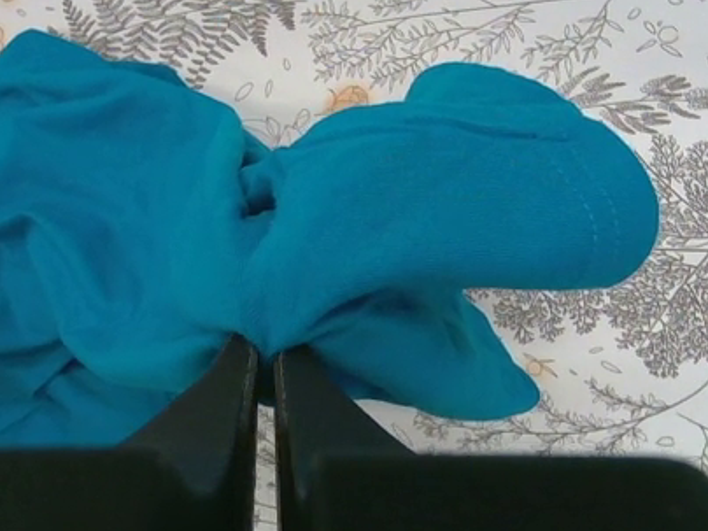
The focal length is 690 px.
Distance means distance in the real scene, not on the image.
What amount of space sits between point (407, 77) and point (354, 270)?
8.42 inches

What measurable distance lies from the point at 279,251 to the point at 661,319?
0.235 m

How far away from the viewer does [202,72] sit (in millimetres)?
354

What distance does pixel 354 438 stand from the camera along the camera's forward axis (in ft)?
0.275

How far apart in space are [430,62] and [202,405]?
0.280 metres

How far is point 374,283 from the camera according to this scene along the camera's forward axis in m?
0.152

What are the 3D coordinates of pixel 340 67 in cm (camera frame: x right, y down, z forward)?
(-0.7, -10.0, 34.5)

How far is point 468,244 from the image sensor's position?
0.519ft

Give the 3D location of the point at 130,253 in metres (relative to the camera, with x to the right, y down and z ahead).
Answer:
(-0.105, -0.006, 0.316)

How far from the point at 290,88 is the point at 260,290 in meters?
0.226

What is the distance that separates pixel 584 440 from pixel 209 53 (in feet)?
0.865

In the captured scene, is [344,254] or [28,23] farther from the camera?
[28,23]

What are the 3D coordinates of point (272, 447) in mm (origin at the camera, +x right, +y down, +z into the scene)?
(-9, 21, 79)

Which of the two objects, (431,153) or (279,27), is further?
(279,27)

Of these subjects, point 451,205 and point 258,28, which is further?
point 258,28

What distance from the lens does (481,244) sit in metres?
0.159

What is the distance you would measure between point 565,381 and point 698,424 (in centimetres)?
5.8

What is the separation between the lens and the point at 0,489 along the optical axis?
0.031 m

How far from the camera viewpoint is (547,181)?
0.543 feet

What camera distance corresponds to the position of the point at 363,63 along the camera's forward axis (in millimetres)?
344

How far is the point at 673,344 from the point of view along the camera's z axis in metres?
0.324

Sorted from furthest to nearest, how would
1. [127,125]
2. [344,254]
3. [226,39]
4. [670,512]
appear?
[226,39], [127,125], [344,254], [670,512]

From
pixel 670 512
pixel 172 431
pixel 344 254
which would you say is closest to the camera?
pixel 670 512
